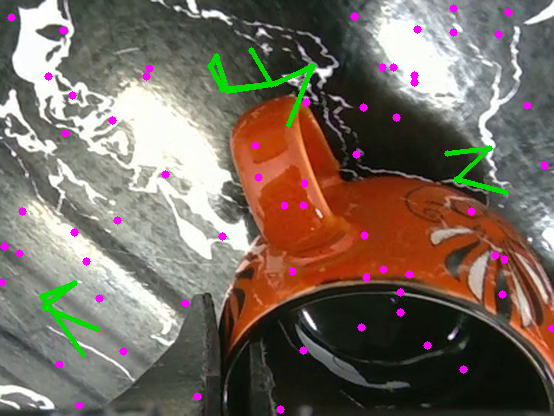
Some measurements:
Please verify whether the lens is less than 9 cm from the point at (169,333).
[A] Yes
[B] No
[B]

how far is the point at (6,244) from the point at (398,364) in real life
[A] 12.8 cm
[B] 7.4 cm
[A]

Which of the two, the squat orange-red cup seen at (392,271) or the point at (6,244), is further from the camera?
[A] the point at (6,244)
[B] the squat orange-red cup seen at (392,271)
[A]

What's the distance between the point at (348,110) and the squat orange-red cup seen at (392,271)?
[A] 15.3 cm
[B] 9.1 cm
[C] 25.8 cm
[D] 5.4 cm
[D]

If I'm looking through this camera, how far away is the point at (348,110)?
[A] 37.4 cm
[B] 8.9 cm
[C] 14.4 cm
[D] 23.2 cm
[C]

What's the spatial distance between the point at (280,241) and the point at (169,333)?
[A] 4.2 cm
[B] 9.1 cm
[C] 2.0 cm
[B]

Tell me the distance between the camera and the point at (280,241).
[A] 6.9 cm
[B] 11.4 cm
[B]

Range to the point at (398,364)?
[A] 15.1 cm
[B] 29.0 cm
[A]

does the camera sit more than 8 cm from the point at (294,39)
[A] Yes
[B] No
[A]

